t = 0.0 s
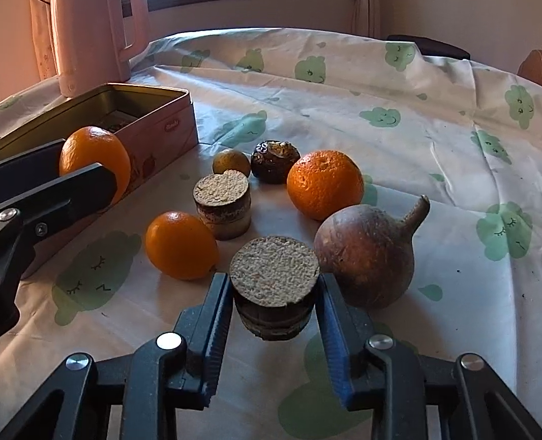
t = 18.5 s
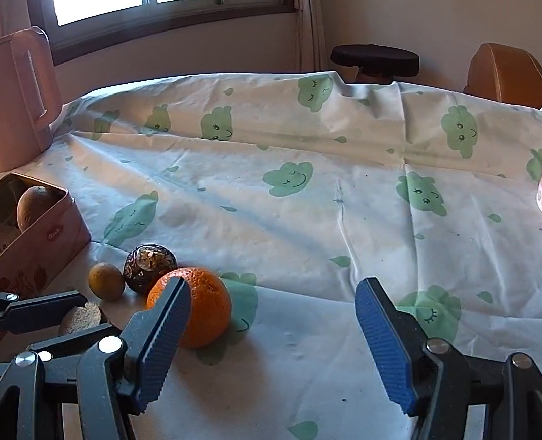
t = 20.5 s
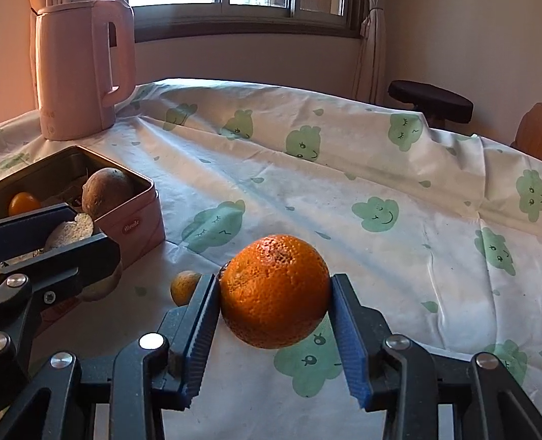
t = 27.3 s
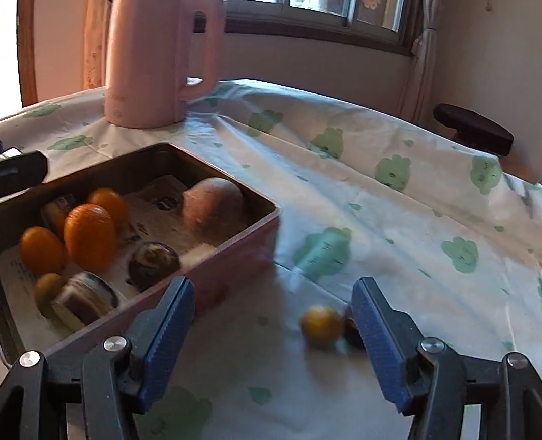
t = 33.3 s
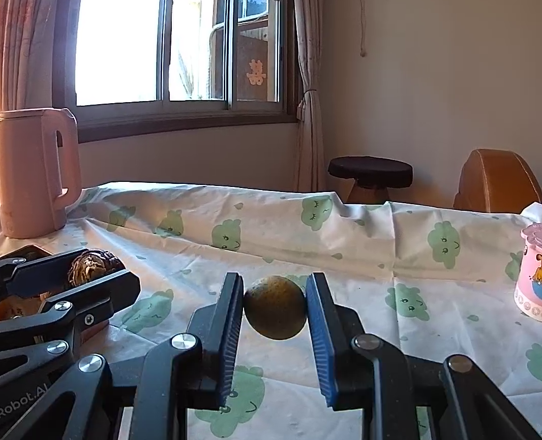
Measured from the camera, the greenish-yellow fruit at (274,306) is 116 millimeters away.
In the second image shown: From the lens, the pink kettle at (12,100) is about 329 millimeters away.
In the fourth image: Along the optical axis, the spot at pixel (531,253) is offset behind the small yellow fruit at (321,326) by 99 millimeters.
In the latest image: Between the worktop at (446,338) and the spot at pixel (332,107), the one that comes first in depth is the worktop at (446,338).
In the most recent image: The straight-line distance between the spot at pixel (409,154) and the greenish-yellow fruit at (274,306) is 2438 millimeters.
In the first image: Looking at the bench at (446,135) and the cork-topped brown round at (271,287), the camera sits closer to the cork-topped brown round.
